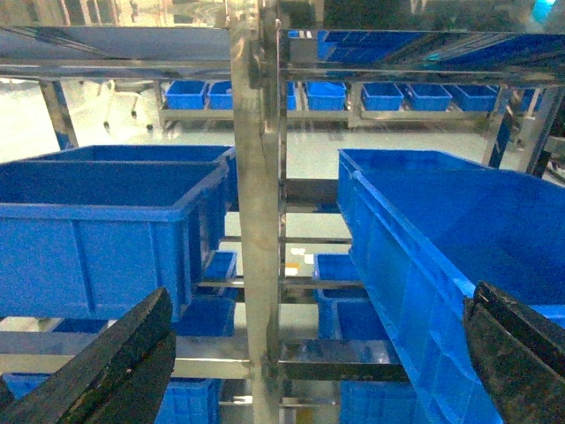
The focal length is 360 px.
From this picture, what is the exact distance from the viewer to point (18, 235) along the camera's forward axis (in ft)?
1.492

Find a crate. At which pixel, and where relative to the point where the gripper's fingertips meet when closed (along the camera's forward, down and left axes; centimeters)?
[98,229], offset (35.0, -0.9, 25.2)

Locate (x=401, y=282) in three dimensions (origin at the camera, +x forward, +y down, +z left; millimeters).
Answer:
(439, 78, -136)

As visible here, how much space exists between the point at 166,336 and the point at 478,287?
0.085 m

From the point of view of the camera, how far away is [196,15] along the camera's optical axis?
260 mm

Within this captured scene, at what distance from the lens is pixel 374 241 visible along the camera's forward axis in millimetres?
545

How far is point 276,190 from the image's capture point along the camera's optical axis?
1.085 ft

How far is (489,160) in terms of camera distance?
1.083 m

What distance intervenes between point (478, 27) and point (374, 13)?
7.8cm

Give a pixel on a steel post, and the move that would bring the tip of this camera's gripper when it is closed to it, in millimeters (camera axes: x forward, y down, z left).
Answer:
(260, 222), offset (246, -19, 38)

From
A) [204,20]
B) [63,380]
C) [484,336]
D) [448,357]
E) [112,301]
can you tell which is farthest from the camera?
[112,301]

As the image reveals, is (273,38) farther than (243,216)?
No

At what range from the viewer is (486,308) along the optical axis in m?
0.090

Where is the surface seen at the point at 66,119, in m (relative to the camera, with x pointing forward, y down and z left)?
(1.045, -0.292, 0.659)

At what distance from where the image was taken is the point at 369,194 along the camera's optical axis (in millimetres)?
570

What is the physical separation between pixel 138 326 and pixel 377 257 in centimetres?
48.2

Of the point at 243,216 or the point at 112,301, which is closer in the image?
the point at 243,216

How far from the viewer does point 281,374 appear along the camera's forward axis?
46.6cm

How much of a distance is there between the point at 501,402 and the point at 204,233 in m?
0.550
